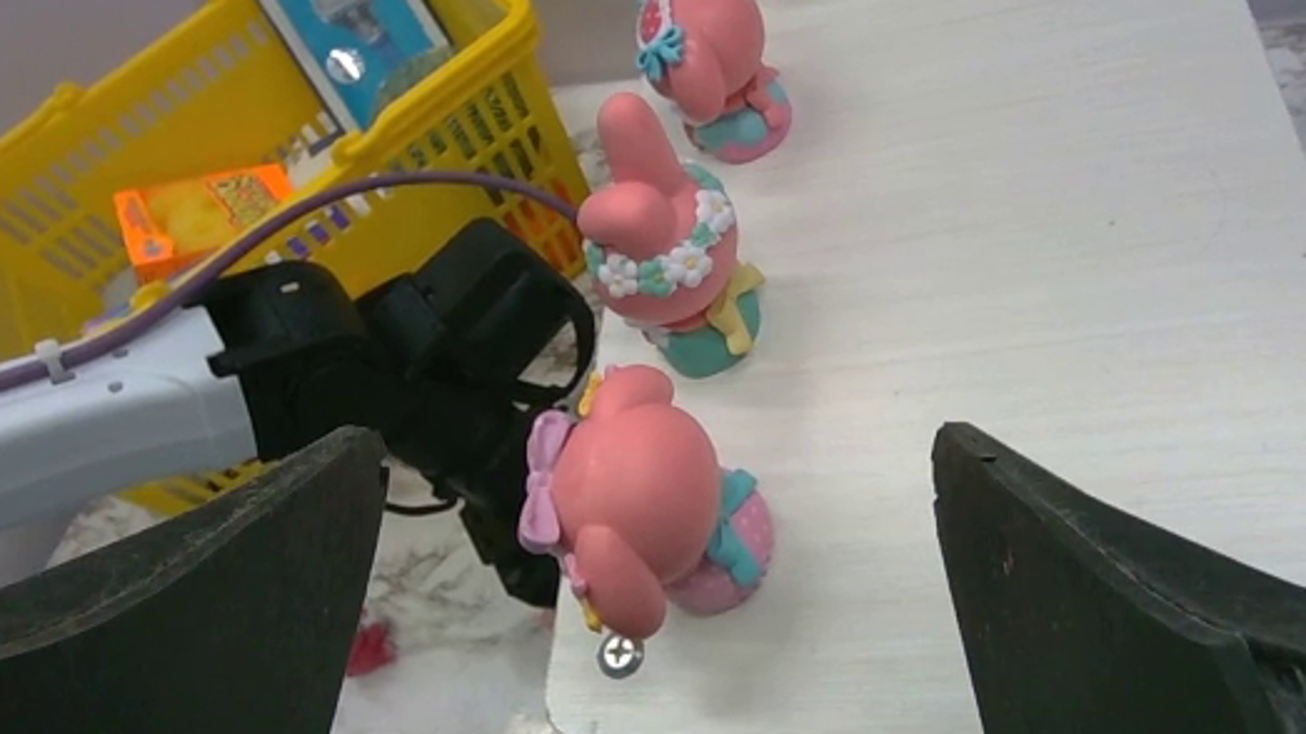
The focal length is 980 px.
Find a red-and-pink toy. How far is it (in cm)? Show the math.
Pixel: (633, 503)
Opposite edges: (565, 572), (712, 448)
Size in pixels = √((712 − 565)² + (572 − 448)²) = 192 px
Real size ≈ 4.0 cm
Distance from the camera = focal length × real size ÷ size in pixels = 980 × 4.0 ÷ 192 = 20.4 cm
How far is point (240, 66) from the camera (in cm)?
82.0
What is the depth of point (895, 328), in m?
0.266
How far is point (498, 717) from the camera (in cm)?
61.6
